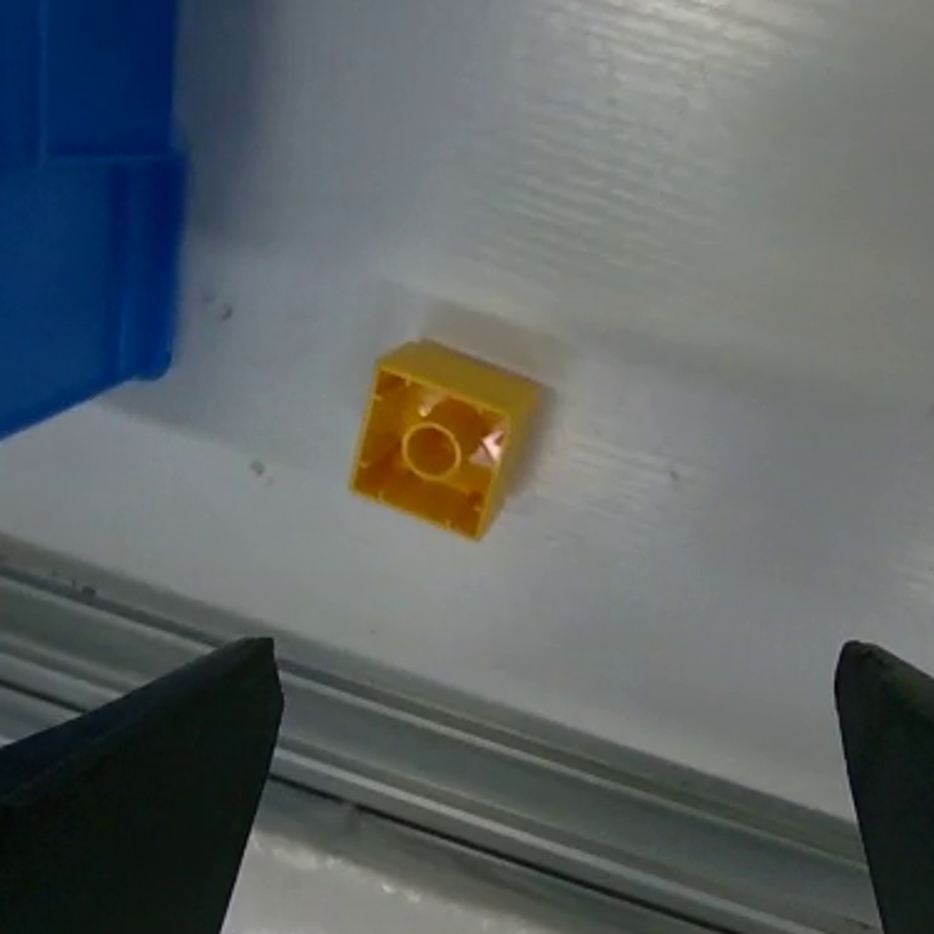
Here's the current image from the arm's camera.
- Any idea how wide the yellow lego is? In metres, please.
- About 0.033 metres
